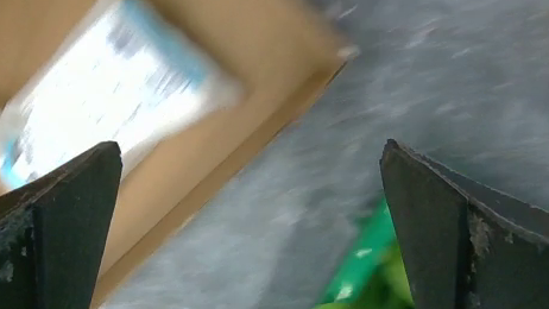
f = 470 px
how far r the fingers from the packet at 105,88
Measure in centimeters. 13
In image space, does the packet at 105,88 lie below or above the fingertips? above
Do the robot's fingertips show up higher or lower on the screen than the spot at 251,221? higher
